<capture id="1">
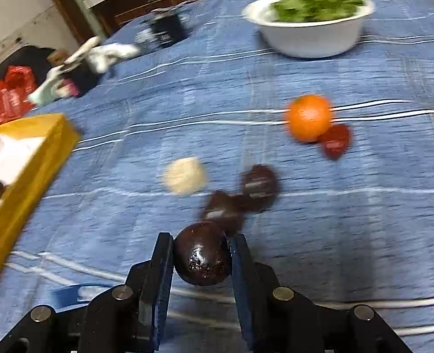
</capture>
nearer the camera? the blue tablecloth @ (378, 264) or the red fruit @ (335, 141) The blue tablecloth.
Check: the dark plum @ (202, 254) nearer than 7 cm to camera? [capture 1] No.
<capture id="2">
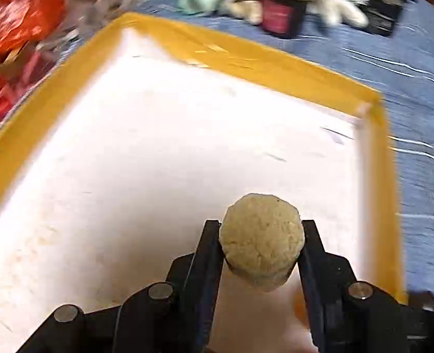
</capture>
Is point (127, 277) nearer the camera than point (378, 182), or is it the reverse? Point (127, 277).
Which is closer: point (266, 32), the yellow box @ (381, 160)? The yellow box @ (381, 160).
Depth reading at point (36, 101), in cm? 17.2 cm.
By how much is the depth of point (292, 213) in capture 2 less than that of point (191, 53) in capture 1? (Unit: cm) 24.1 cm.
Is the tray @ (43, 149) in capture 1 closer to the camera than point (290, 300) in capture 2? No.
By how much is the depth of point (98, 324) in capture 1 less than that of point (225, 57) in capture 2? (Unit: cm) 18.8 cm.
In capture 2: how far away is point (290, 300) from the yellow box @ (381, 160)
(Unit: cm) 11.5 cm.
